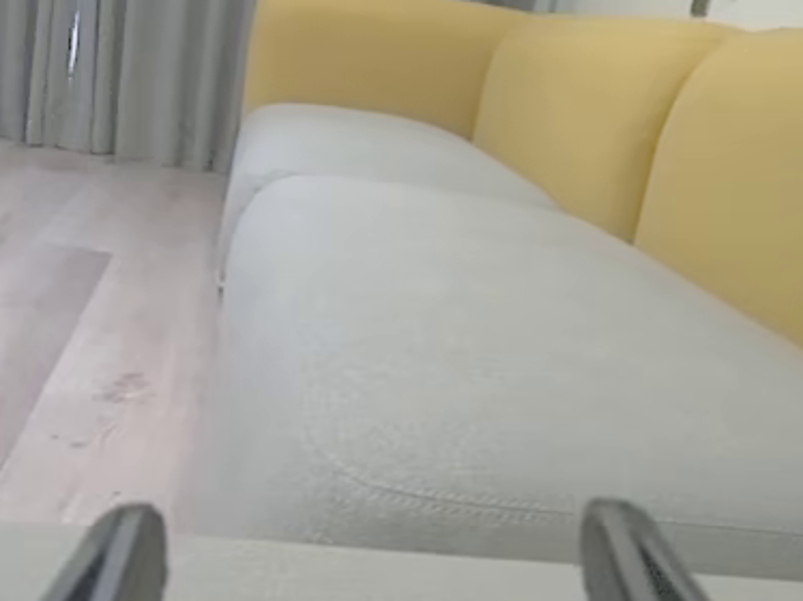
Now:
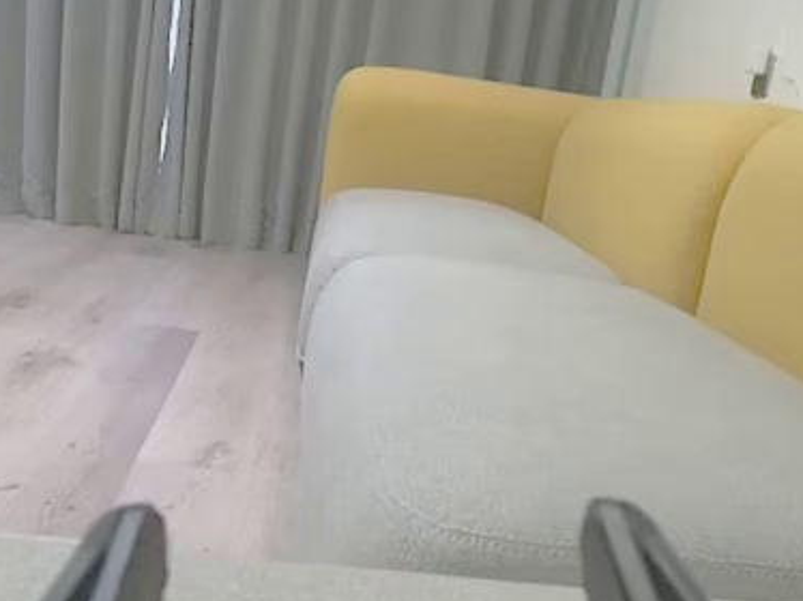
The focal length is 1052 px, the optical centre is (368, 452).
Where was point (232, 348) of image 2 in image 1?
[148, 272]
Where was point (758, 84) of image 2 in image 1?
[699, 2]
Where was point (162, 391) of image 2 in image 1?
[71, 318]
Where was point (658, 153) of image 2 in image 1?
[596, 72]
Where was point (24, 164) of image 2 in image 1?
out of view
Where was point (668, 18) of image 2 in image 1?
out of view
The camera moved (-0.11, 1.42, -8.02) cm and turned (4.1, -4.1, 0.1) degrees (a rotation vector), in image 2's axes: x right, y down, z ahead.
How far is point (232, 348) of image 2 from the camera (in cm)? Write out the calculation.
In image 1: (148, 272)
Lens distortion: small
Corrected for the turn = (148, 272) rotated by (-4.1, 4.1, -0.1) degrees = (227, 351)
Parallax in x = 227 - 232 = -5 px, too small to triangulate
Depth ≈ 235.0 cm
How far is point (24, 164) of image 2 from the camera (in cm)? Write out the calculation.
In image 1: out of view, so can't triangulate
Depth ≈ 363.0 cm
